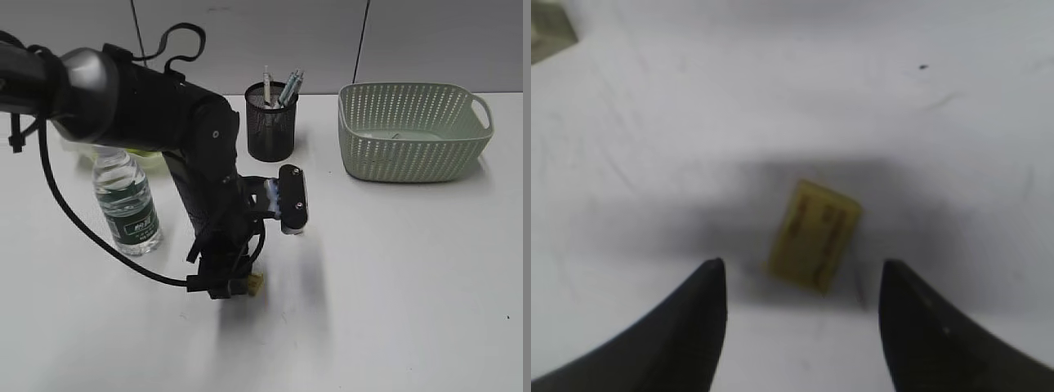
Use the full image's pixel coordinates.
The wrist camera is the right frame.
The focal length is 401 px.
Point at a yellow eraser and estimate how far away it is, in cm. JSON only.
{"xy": [816, 236], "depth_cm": 13.6}
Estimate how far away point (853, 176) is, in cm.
13.8
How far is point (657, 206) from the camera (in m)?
0.143
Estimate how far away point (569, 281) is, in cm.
15.1
